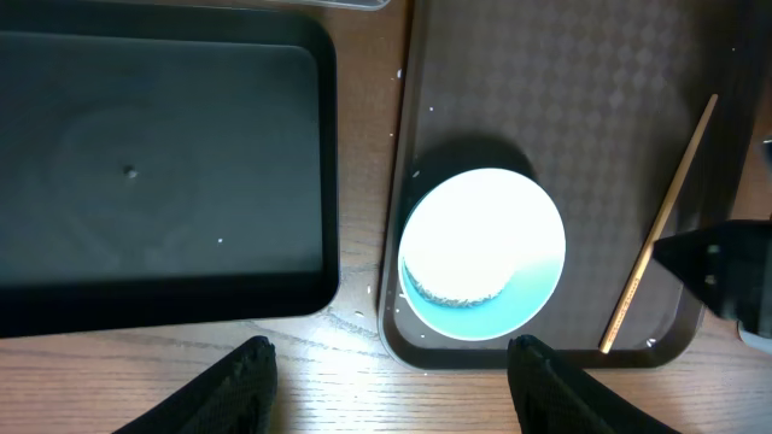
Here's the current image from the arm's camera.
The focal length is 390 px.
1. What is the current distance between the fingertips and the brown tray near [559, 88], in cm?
approximately 27.9 cm
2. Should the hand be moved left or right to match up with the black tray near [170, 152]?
left
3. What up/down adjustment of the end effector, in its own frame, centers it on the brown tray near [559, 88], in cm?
up: 3.0 cm
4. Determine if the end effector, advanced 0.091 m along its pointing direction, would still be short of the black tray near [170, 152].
yep
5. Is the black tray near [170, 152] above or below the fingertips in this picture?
above
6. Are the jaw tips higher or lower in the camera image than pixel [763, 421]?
higher
